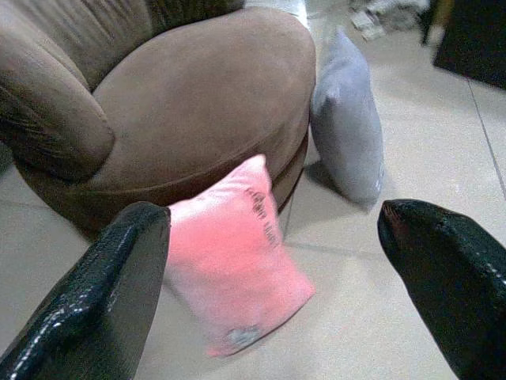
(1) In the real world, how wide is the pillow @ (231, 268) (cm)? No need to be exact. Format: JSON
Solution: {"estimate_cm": 21}
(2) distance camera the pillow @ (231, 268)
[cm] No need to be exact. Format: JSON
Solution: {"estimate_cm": 54}
